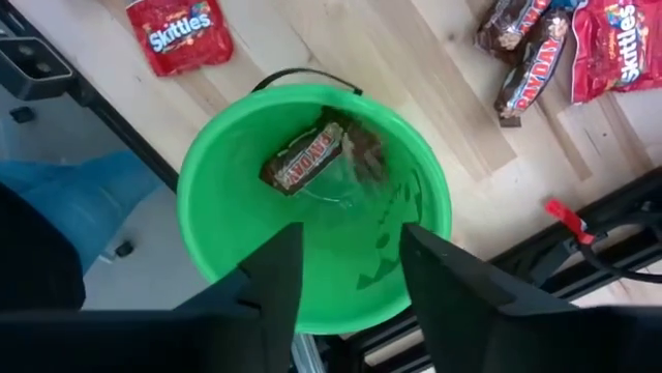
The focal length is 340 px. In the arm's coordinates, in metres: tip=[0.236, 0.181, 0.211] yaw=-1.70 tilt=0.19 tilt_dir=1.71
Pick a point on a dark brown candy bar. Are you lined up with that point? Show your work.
Dark brown candy bar: pixel (528, 79)
Spot straight below the gripper: (384, 110)
Offset right in the picture ≈ 0.110 m
Offset up in the picture ≈ 0.032 m
Picture right, in the arm's axes = (cos(yaw), sin(yaw)) = (cos(-1.70), sin(-1.70)) = (-0.129, -0.992)
Picture up, in the arm's axes = (-sin(yaw), cos(yaw)) = (0.992, -0.129)
Move = offset right × picture right + offset up × picture up = 0.110 × (-0.129, -0.992) + 0.032 × (0.992, -0.129) = (0.018, -0.113) m
Goal = tip + move = (0.236, 0.181) + (0.018, -0.113) = (0.254, 0.068) m
Length of the move = √(0.018² + (-0.113)²) = 0.114 m
Lined up (within 0.02 m)? 0.114 ≥ 0.02, so no
